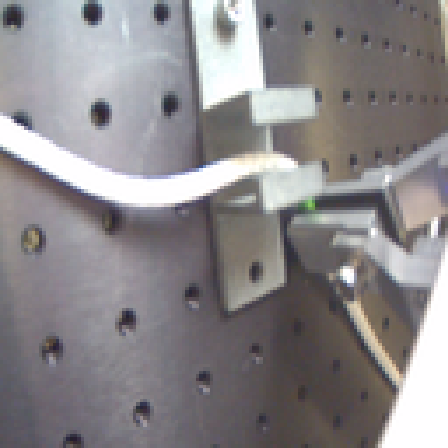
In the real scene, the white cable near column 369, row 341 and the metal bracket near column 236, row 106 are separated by 132mm, point to point.
